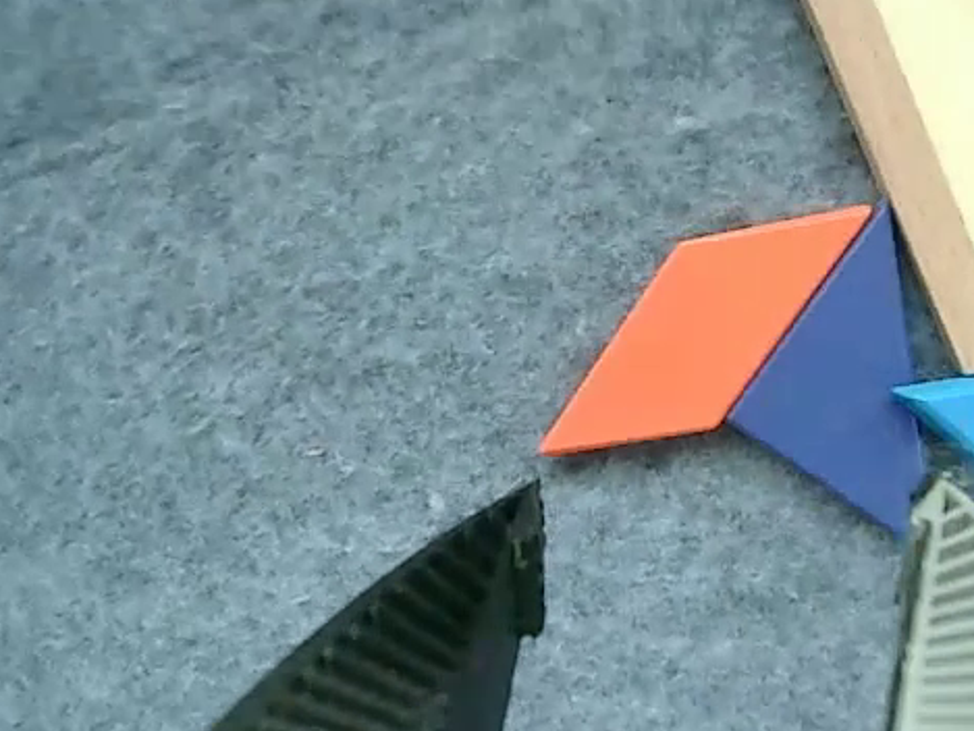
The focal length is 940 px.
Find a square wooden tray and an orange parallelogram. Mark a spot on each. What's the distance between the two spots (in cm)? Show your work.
Square wooden tray: pixel (970, 1), depth ~ 16.0 cm
Orange parallelogram: pixel (725, 295), depth ~ 16.9 cm
Gap in the image plane ~ 6.4 cm
Depth gap = 16.9 - 16.0 = 0.9 cm
Distance = sqrt(gap in the image plane**2 + depth gap**2) = sqrt(6.4**2 + 0.9**2) = 6.5 cm
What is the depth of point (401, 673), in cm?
9.5
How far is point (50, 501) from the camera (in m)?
0.21
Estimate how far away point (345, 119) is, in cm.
18.2
